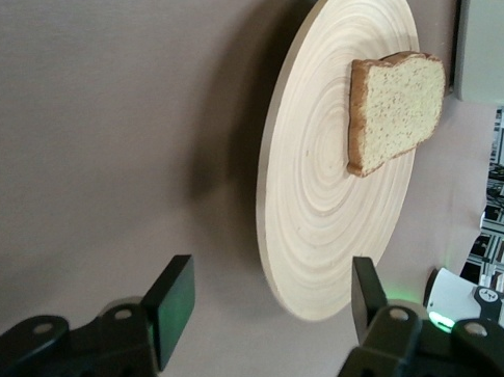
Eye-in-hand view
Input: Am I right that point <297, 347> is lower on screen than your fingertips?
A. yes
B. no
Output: A.
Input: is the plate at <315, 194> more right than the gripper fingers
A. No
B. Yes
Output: B.
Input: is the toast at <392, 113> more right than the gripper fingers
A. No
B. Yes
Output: B.
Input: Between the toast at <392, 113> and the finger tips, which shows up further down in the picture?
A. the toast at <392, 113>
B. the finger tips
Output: B.
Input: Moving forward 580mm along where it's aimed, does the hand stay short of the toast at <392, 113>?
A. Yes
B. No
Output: B.
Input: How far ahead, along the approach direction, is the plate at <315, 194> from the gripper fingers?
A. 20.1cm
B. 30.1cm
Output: A.
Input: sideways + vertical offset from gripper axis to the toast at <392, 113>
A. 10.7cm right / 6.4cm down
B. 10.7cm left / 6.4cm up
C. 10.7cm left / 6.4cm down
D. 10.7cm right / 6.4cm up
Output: D.
